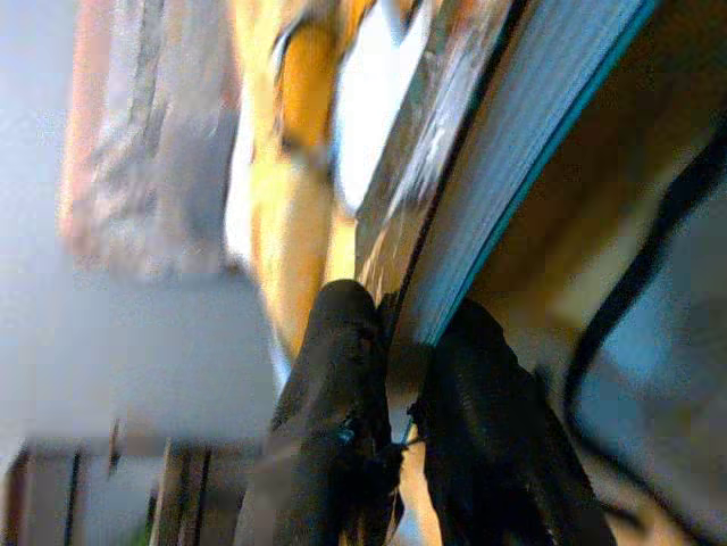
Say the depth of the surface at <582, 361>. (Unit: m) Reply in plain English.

The distance from the camera to the surface at <582, 361> is 0.081 metres.

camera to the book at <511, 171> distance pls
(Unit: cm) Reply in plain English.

The distance between the lens and the book at <511, 171> is 6.0 centimetres.

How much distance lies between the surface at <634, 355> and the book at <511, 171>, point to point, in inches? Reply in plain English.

Measured in 3D, the distance from the surface at <634, 355> to the book at <511, 171> is 1.7 inches.

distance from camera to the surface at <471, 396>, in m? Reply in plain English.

The surface at <471, 396> sits 0.066 metres from the camera.

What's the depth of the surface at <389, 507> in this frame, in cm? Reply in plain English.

Measured from the camera, the surface at <389, 507> is 6.8 centimetres away.

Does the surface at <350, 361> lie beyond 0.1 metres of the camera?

No

